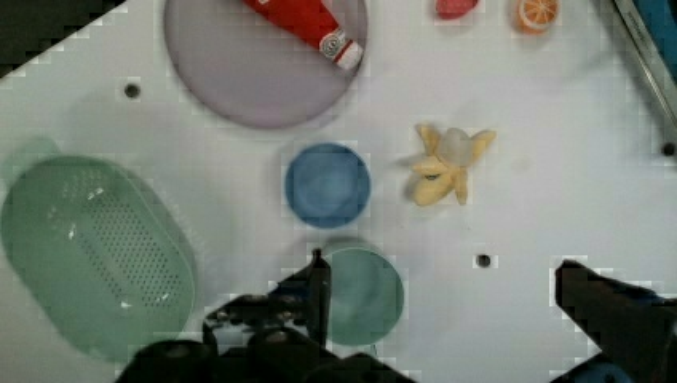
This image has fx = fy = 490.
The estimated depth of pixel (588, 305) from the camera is 14.6 cm.
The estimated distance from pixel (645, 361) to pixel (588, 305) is 2.5 cm.
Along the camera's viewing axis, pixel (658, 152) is 58.1 cm out.
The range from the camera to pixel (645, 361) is 12.2 cm.
